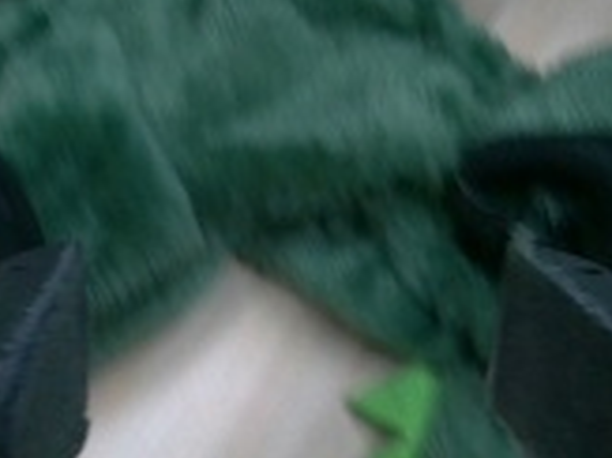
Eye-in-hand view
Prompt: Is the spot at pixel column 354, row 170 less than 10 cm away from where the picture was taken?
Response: no

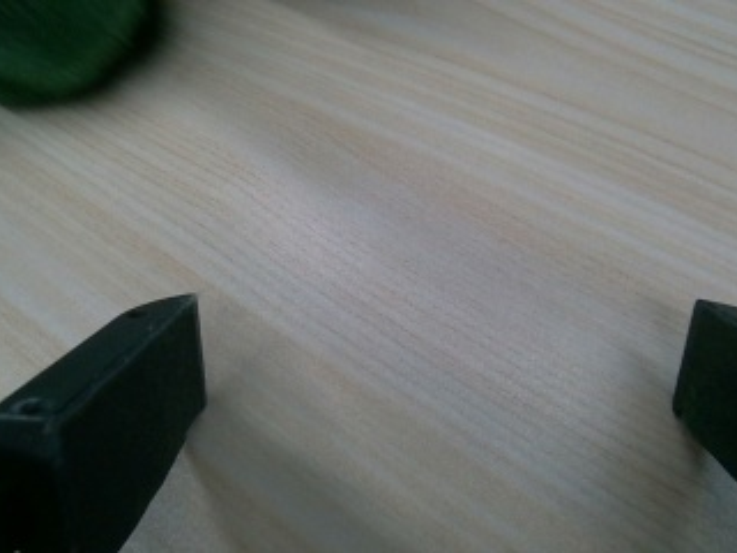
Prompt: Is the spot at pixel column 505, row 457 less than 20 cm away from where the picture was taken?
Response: yes

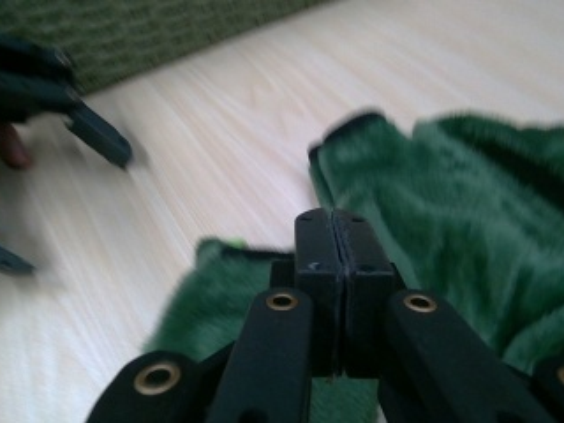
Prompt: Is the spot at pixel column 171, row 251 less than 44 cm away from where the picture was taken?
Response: yes

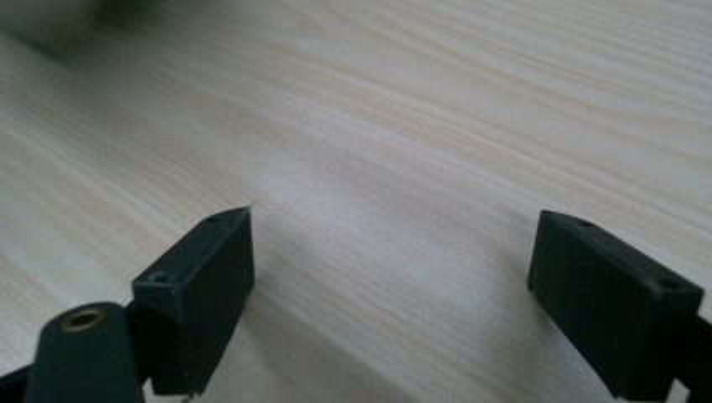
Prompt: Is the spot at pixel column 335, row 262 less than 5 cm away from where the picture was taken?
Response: no

